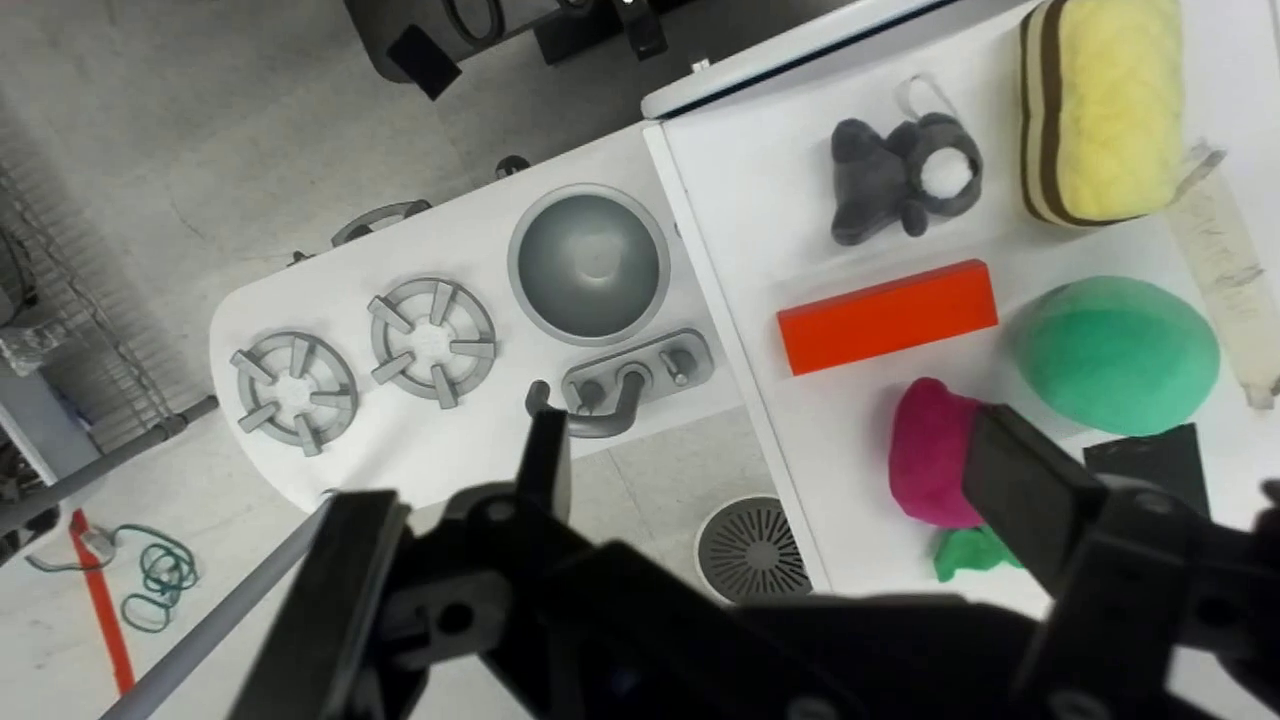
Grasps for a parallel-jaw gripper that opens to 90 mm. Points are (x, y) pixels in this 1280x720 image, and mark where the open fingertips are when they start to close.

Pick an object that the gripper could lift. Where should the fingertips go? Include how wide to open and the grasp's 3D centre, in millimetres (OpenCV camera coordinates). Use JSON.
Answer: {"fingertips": [[897, 252], [900, 94]], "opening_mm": 65, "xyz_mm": [110, -78, 310]}

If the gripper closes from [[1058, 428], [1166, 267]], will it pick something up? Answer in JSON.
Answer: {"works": true}

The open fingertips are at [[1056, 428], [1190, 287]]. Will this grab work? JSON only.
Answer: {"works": true}

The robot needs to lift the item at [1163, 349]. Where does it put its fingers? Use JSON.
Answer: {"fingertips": [[1042, 429], [1172, 260]]}

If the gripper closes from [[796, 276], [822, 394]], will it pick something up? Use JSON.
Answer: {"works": true}

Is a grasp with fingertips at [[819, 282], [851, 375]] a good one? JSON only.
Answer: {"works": true}

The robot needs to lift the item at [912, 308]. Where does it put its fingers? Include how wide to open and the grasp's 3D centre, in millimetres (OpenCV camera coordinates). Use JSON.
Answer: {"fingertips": [[836, 275], [868, 373]], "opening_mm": 49, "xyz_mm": [99, -16, 337]}

